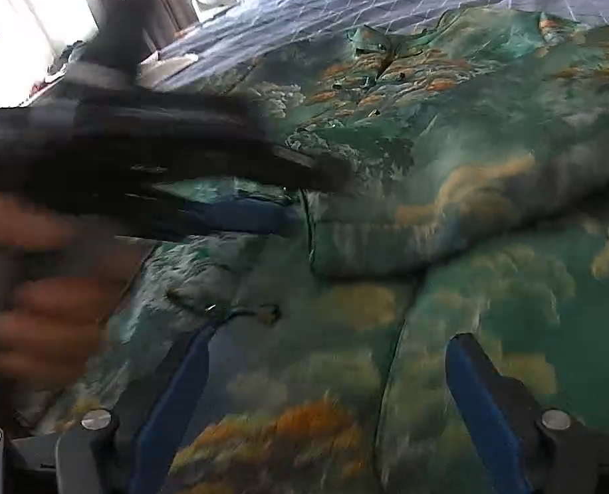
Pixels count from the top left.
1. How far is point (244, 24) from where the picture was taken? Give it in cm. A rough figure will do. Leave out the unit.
95
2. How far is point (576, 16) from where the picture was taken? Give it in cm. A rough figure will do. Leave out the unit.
43
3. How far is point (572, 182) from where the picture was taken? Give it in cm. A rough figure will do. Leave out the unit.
17
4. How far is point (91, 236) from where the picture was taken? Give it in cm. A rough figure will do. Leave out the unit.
16
